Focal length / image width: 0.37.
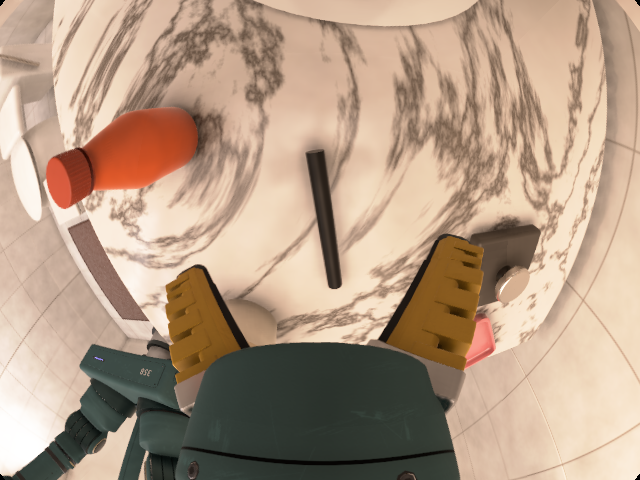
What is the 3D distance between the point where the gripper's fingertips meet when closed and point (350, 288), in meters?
0.159

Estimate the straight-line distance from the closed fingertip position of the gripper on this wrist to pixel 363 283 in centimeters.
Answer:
15.8

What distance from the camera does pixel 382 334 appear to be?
6.5 cm

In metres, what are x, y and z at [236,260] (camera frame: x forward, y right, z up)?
(0.248, -0.091, -0.022)

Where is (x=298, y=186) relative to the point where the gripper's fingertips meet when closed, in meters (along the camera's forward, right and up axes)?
(0.090, -0.019, 0.065)

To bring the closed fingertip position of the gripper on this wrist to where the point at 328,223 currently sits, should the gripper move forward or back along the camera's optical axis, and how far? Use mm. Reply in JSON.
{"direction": "forward", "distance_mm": 92}

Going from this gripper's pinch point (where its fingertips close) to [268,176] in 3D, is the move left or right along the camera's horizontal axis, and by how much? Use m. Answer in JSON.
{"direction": "left", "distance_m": 0.045}

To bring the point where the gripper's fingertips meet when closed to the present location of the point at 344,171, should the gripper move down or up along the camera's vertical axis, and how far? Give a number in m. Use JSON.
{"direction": "up", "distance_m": 0.077}

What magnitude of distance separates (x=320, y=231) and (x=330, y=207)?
0.025 m

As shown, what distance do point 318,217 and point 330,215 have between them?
1.1cm

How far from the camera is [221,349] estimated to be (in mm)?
64

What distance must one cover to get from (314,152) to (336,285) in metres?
0.135

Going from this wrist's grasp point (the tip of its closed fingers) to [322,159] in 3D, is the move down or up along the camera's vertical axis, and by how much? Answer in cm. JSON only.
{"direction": "up", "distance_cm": 8.1}

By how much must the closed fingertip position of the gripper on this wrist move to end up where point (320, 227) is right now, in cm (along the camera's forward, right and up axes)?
(9.5, 0.0, 2.9)

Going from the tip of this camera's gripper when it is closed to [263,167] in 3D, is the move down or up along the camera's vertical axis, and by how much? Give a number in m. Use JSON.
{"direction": "up", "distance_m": 0.081}

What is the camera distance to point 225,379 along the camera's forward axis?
0.040 meters

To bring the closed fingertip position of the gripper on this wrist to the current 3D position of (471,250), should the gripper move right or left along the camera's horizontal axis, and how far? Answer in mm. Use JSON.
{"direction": "right", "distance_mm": 64}

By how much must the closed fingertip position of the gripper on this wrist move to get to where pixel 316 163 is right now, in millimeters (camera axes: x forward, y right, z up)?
(64, -3, 78)

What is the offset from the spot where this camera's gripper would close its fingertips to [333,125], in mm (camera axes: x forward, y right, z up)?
(63, 11, 112)

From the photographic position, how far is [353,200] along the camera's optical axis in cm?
21.4
